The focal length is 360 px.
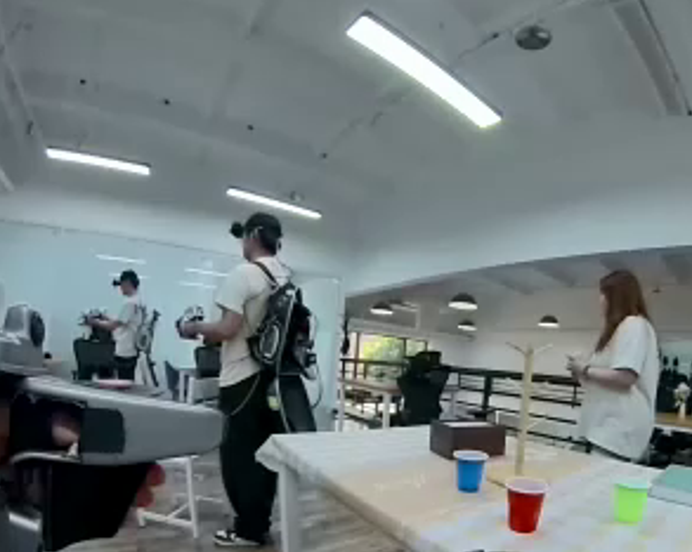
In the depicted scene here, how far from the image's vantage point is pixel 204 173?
207.64 inches

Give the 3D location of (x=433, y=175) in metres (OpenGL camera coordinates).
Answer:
(1.022, 1.284, -4.505)

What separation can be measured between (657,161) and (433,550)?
315.2cm

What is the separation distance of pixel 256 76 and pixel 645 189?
346.1cm

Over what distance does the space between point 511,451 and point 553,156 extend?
3.041 metres

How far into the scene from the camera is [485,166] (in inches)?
148.66

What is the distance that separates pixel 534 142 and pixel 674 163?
1.408 m

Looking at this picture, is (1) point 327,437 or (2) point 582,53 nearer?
(1) point 327,437

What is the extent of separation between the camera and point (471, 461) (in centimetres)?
67.0

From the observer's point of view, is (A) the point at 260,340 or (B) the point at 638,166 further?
(B) the point at 638,166

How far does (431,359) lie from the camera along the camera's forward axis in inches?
113.79

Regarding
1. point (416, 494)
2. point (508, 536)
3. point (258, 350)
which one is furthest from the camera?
point (258, 350)

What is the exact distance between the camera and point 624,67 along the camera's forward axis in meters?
2.198

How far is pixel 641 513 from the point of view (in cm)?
41.5

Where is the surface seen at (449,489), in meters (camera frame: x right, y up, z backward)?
(0.210, -0.481, -0.689)

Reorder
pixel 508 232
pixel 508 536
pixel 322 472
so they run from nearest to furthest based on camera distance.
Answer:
pixel 508 536 < pixel 322 472 < pixel 508 232

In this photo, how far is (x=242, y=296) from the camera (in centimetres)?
192.2

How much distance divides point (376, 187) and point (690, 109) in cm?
375.0

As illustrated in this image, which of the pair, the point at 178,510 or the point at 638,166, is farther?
the point at 638,166

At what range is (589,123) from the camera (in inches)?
107.51

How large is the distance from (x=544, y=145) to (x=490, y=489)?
342.0cm

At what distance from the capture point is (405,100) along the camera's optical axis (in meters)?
3.399

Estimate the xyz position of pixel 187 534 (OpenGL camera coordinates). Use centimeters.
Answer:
(-106.9, -141.7, -185.1)
